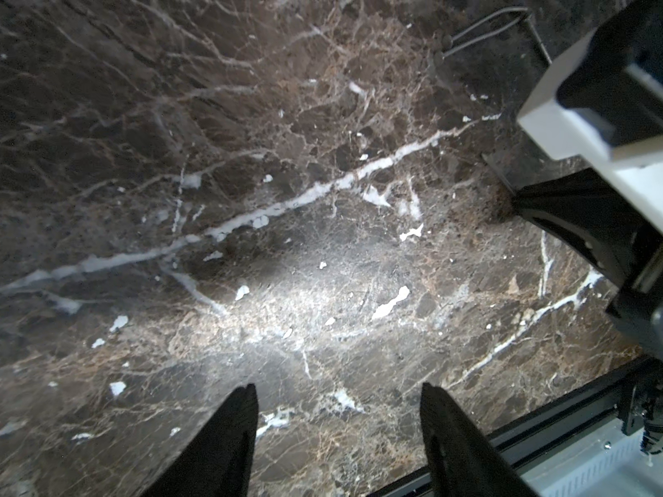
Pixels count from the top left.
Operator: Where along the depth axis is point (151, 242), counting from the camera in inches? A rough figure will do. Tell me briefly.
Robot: Estimated at 5 inches.
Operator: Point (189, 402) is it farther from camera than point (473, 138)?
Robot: Nope.
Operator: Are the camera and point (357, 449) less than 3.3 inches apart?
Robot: Nope.
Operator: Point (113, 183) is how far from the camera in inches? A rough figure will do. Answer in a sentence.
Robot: It's 5 inches away.
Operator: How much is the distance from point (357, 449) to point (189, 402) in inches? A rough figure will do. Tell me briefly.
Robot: Roughly 5 inches.
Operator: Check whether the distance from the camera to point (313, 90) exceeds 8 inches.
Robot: Nope.
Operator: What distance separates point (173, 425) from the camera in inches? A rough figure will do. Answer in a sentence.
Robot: I'd say 6 inches.
